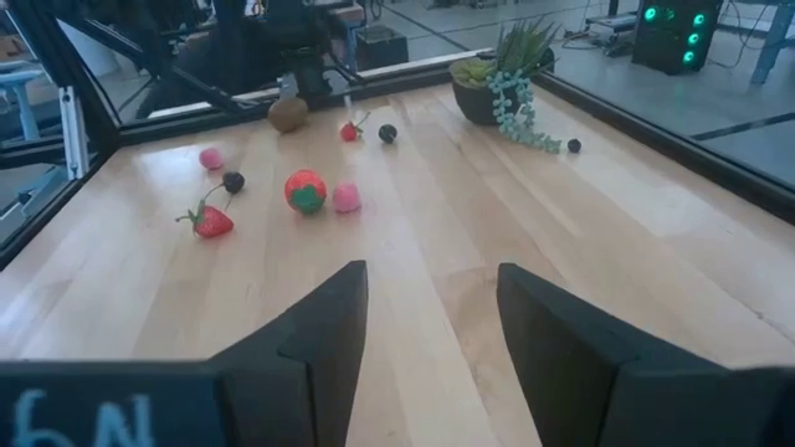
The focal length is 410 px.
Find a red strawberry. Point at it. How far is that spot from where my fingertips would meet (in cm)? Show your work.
Where the fingertips would meet: pixel (434, 290), depth ≈ 10.9 cm
Red strawberry: pixel (211, 222), depth ≈ 39.9 cm
Ahead = object depth − fingertip depth = 39.9 − 10.9 = 29.0 cm
Right of the fingertips ≈ -19.3 cm
Down from the fingertips ≈ -1.7 cm
Straight-line distance = √(ahead² + right² + down²) = √(29.0² + (-19.3)² + (-1.7)²) = 34.9 cm
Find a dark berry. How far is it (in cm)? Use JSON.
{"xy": [232, 178], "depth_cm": 47.3}
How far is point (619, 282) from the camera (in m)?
0.28
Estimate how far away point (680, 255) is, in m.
0.30
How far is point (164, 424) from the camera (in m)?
0.04
